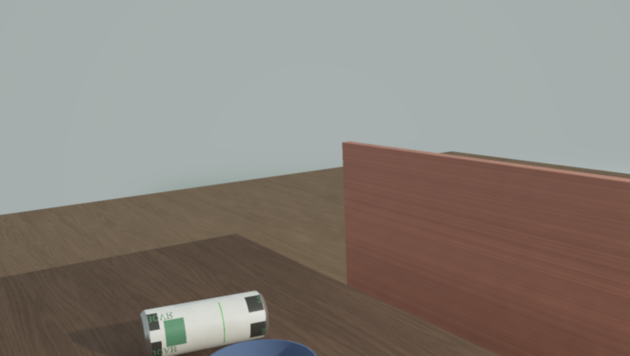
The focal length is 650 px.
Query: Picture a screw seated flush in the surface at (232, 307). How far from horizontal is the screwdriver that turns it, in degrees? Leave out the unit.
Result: 50
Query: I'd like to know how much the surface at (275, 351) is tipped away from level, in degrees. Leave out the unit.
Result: 84
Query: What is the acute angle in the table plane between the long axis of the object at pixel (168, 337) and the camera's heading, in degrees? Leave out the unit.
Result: 68
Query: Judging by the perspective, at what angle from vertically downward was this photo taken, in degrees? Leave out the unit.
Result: 80
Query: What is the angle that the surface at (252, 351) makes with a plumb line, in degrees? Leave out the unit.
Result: 5
